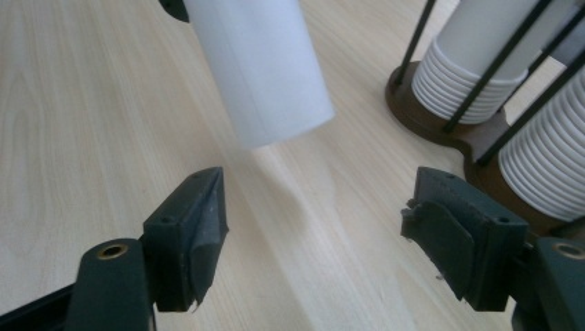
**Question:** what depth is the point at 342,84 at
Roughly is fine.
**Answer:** Roughly 29 cm from the viewpoint.

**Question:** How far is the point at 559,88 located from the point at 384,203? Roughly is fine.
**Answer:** I get 12 cm.

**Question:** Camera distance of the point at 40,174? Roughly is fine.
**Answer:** 20 cm from the camera.

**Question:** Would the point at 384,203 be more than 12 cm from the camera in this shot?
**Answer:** yep

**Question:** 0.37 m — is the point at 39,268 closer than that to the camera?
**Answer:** yep

